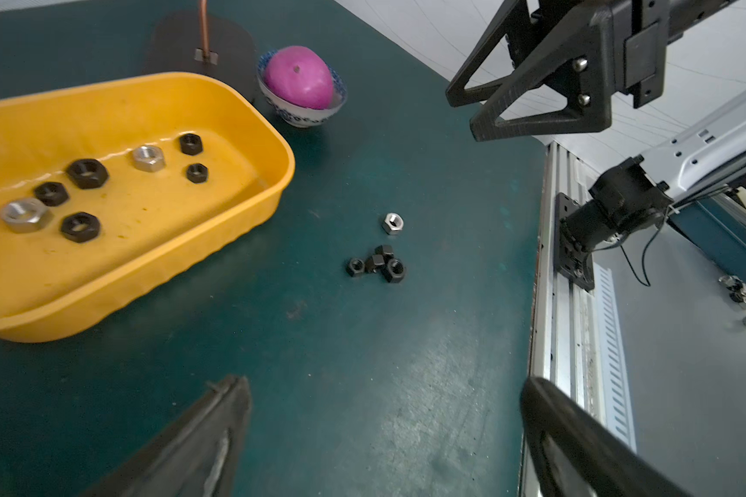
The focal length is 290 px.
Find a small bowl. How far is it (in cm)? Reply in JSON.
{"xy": [305, 117], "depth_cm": 36.5}
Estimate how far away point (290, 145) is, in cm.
38.1
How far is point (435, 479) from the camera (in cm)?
24.4
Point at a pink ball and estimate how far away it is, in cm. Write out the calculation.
Position in the image: (296, 74)
Endpoints: (289, 102), (314, 52)
Span in pixels = √((314 − 289)² + (102 − 52)²) = 56 px
Actual span ≈ 6.6 cm
Distance = focal length × actual span / span in pixels = 290 × 6.6 / 56 = 34.2 cm
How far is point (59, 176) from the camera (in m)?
0.25
